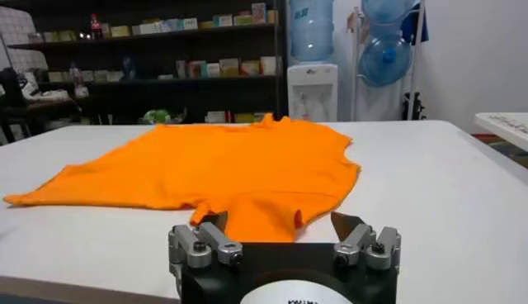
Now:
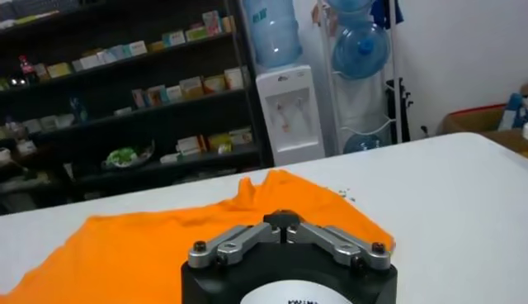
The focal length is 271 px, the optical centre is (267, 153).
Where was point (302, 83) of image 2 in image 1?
[327, 79]
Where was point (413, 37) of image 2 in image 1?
[438, 58]
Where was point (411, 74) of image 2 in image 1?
[430, 91]
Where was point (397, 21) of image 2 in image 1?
[422, 40]
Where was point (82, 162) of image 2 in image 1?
[122, 115]
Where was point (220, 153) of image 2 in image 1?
hidden
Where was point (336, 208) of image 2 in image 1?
[327, 144]
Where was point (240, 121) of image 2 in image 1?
[266, 105]
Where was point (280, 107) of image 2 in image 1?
[304, 97]
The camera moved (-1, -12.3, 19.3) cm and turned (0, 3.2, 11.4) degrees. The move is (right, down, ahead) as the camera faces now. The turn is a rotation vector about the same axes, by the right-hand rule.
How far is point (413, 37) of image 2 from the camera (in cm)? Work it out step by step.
Match in image 1: (438, 58)
Lens distortion: small
With the camera's turn undone = (438, 58) rotated by (0, -3.2, -11.4) degrees = (396, 31)
Parallax in x = 396 - 413 = -17 px
Pixels from centre = 396 - 267 = 129 px
Depth = (focal length · move right - pixels from centre · move ahead) / parallax = (271 · (-1) - 129 · 19.3) / (-17) = (-271 - 2489.7) / (-17) = -2760.7 / (-17) = 162.4 cm
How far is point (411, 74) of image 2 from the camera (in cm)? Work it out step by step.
Match in image 1: (430, 91)
Lens distortion: small
With the camera's turn undone = (430, 91) rotated by (0, -3.2, -11.4) degrees = (395, 64)
Parallax in x = 395 - 411 = -16 px
Pixels from centre = 395 - 267 = 128 px
Depth = (focal length · move right - pixels from centre · move ahead) / parallax = (271 · (-1) - 128 · 19.3) / (-16) = (-271 - 2470.4) / (-16) = -2741.4 / (-16) = 171.3 cm
